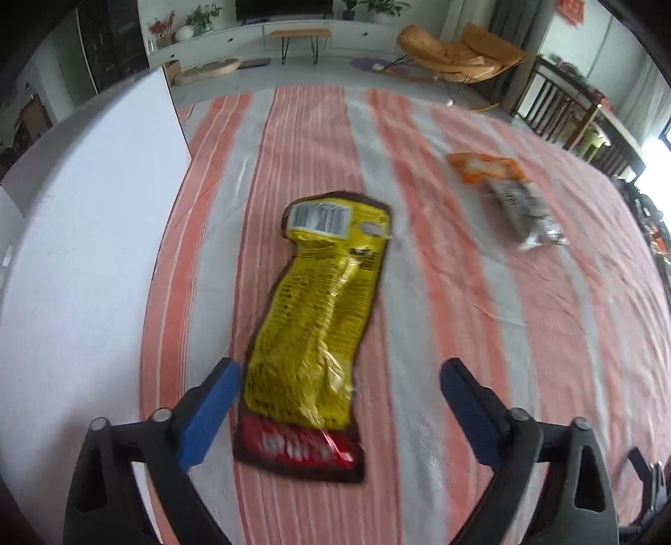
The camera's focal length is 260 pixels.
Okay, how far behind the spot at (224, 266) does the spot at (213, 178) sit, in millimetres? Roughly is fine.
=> 31 mm
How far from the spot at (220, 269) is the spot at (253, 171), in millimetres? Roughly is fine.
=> 89 mm
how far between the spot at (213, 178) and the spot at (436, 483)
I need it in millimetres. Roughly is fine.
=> 258 mm
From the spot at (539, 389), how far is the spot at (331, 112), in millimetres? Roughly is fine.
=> 310 mm
